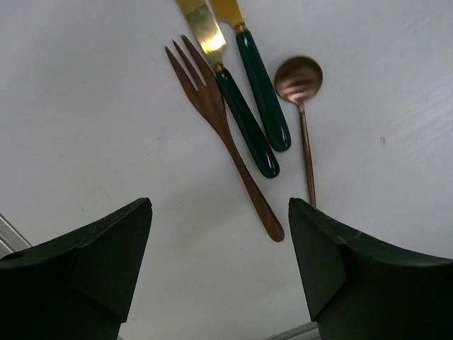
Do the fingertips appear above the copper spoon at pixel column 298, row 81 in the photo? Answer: no
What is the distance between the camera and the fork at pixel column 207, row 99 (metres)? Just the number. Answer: 0.196
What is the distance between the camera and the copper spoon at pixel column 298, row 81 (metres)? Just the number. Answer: 0.177
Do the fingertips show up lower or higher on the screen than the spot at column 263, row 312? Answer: higher
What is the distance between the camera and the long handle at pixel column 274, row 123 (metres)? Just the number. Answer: 0.187
